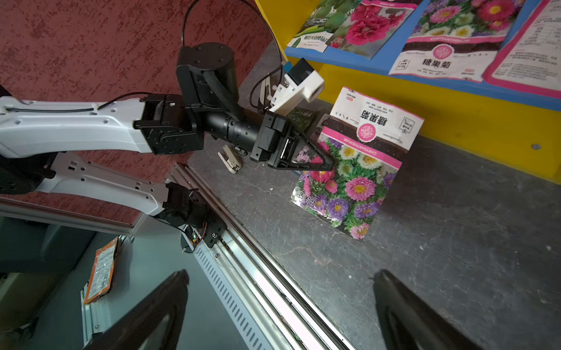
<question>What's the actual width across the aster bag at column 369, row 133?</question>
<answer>10.9 cm</answer>
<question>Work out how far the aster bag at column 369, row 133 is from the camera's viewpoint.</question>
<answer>26.9 cm</answer>
